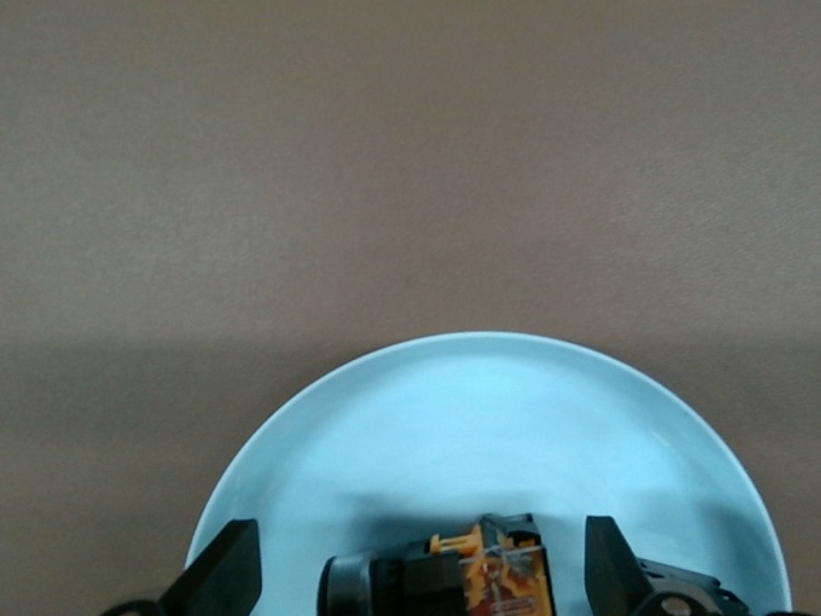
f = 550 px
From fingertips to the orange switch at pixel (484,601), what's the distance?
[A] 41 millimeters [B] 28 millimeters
B
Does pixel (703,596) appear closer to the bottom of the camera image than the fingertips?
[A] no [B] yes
B
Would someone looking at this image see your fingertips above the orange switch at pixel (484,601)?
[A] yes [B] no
A
